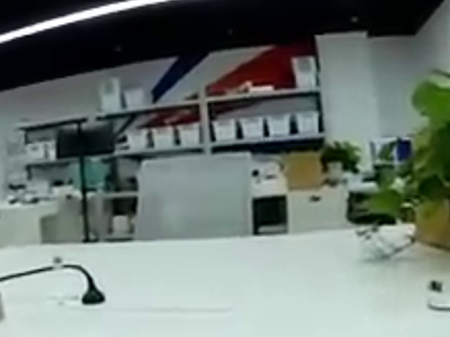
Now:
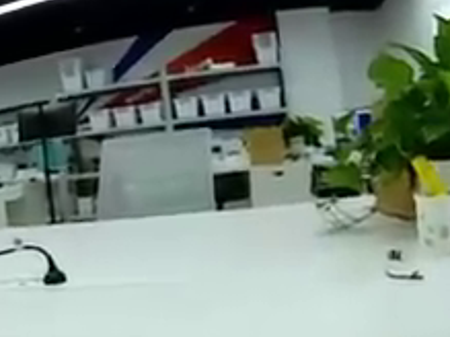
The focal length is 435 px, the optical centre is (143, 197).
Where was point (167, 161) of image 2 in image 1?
[205, 183]
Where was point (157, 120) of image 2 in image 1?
[195, 141]
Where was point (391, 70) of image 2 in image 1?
[435, 99]
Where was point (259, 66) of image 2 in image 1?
[298, 90]
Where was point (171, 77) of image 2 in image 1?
[210, 99]
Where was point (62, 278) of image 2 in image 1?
[101, 298]
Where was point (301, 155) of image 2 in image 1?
[338, 181]
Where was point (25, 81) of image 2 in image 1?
[64, 98]
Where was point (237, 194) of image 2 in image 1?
[273, 218]
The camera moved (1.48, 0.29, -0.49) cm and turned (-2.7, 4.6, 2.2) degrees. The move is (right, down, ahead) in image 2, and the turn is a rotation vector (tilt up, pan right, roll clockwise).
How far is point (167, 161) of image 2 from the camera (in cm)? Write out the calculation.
Match in image 1: (205, 183)
Lens distortion: small
Corrected for the turn = (205, 183) rotated by (2.7, -4.6, -2.2) degrees = (169, 161)
Shift in x = 169 - 167 = 2 px, too small to triangulate
Depth ≈ 160.6 cm
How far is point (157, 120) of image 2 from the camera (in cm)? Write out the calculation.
Match in image 1: (195, 141)
Lens distortion: small
Corrected for the turn = (195, 141) rotated by (2.7, -4.6, -2.2) degrees = (158, 119)
Shift in x = 158 - 157 = 1 px, too small to triangulate
Depth ≈ 533.2 cm
